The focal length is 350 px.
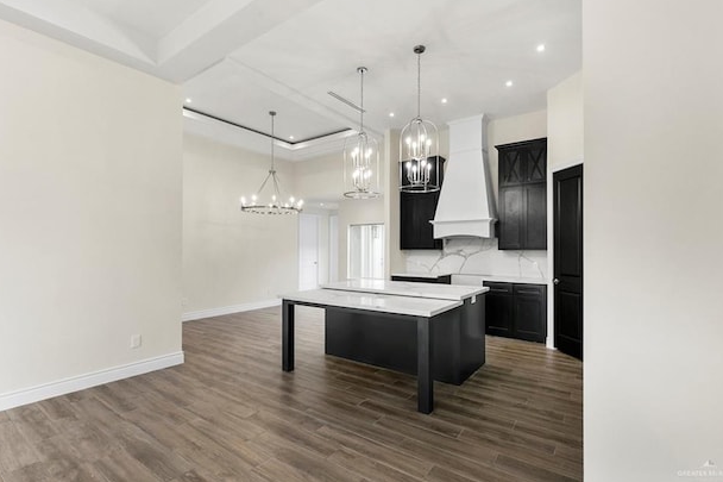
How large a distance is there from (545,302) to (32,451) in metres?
5.30

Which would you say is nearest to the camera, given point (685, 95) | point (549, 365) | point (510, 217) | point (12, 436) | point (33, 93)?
point (685, 95)

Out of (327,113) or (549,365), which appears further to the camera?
(327,113)

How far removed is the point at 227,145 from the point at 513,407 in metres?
6.55

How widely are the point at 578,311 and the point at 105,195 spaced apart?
530 centimetres

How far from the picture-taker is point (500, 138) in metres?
5.62

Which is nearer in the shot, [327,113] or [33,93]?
[33,93]

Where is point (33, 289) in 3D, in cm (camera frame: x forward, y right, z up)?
(302, -281, -42)

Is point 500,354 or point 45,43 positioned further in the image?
point 500,354

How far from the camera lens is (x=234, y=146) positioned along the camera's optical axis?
23.2ft

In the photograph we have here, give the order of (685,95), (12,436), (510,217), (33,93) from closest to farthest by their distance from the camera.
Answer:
1. (685,95)
2. (12,436)
3. (33,93)
4. (510,217)

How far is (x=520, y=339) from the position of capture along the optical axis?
4.97 meters

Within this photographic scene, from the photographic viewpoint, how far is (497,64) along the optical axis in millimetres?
3951

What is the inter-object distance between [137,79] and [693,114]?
450 cm

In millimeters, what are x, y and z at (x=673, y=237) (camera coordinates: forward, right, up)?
(1283, 1166, 14)

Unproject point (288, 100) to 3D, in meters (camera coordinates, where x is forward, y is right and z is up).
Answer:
(5.10, -1.08, 2.07)

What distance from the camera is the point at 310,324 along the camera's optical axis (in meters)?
5.97

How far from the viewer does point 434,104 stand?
505 cm

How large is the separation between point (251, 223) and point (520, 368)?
5.73 meters

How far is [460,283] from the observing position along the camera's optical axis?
19.2 ft

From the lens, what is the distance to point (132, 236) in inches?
143

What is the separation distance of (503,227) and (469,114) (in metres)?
1.87

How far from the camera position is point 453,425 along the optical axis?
2556 millimetres
